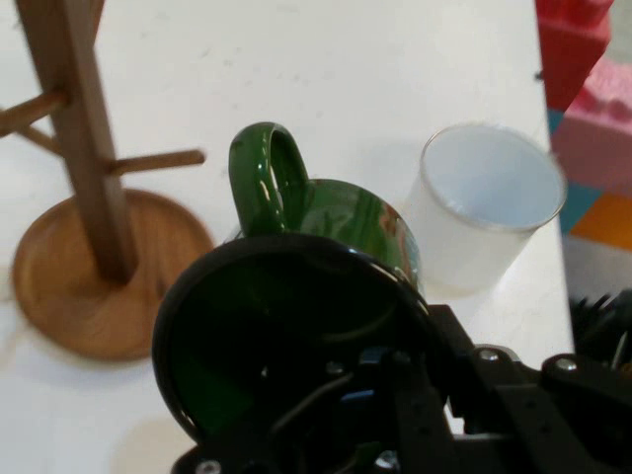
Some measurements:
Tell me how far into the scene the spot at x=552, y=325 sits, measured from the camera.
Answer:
0.493 meters from the camera.
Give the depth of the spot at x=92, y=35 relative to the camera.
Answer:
Its depth is about 0.284 meters.
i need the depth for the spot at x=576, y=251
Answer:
Around 1.439 meters.
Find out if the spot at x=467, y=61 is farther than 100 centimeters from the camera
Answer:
No.
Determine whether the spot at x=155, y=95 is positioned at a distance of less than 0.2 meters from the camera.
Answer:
No.
